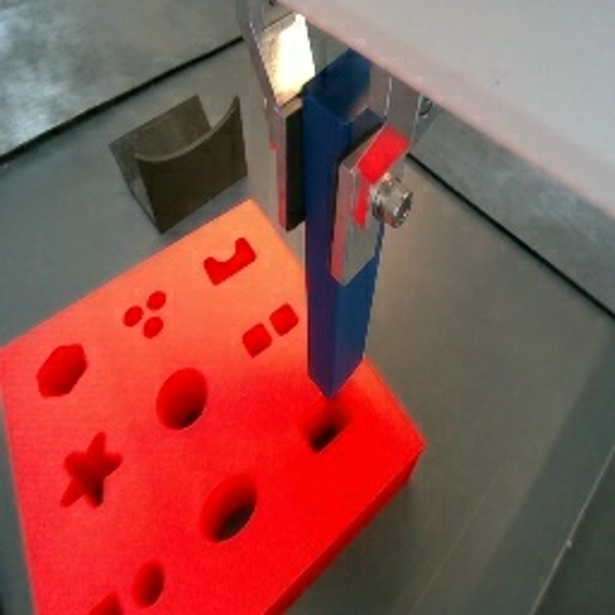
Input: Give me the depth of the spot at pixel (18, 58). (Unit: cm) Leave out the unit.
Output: 48.2
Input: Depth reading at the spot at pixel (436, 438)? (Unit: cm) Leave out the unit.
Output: 30.0
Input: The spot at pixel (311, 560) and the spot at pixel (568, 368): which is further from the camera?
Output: spot at pixel (568, 368)
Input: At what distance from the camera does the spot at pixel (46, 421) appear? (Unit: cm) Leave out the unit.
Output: 25.9
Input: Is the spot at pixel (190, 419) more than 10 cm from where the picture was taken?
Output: yes
